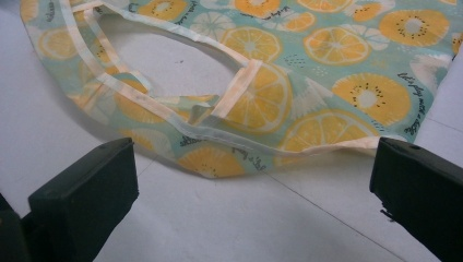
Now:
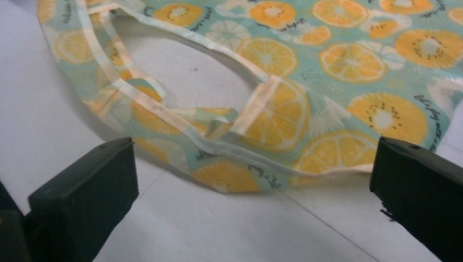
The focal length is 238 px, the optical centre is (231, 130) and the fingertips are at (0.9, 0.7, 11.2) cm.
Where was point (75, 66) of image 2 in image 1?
[59, 62]
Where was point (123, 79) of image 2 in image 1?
[109, 73]
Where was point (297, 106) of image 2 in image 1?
[279, 88]
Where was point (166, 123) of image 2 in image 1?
[150, 112]
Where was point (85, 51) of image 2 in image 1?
[69, 48]
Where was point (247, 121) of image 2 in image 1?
[228, 104]
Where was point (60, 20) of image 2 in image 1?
[44, 19]
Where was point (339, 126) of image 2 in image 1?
[321, 105]
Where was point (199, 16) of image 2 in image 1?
[183, 10]
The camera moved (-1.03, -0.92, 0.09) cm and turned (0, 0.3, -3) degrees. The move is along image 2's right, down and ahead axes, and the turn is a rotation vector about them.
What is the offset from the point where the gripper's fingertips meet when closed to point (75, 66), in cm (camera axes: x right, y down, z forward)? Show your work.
Match in image 1: (59, 62)
Lens distortion: small
Without the rotation = (59, 62) rotated by (0, -0.3, 3) degrees = (61, 53)
Shift in x = 61 - 75 = -14 px
Pixels from centre = 61 - 231 = -170 px
Depth = (focal length · move right - pixels from centre · move ahead) / shift = (238 · (-1.03) - (-170) · 0.09) / (-14) = (-245.14 - (-15.3)) / (-14) = -229.84 / (-14) = 16.4 cm
Right of the camera = (x - centre x) · depth / focal length = (75 - 231) · 16.4 / 238 = -10.7 cm
Down from the camera = (y - centre y) · depth / focal length = (66 - 130) · 16.4 / 238 = -4.4 cm
Offset = (right, down, depth) - fingertips = (-10.7, -4.4, 16.4) - (0.9, 0.7, 11.2) = (-11.6, -5.1, 5.2) cm
Is that point where the fingertips would close? no
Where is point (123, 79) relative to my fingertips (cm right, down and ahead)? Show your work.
Match in image 1: (109, 73)
Lens distortion: small, but the parallax is too slight for a reliable depth
Depth ≈ 19.3 cm
Right of the camera = (x - centre x) · depth / focal length = (123 - 231) · 19.3 / 238 = -8.8 cm
Down from the camera = (y - centre y) · depth / focal length = (79 - 130) · 19.3 / 238 = -4.1 cm
Offset = (right, down, depth) - fingertips = (-8.8, -4.1, 19.3) - (0.9, 0.7, 11.2) = (-9.7, -4.8, 8.1) cm
Is that point where the fingertips would close? no
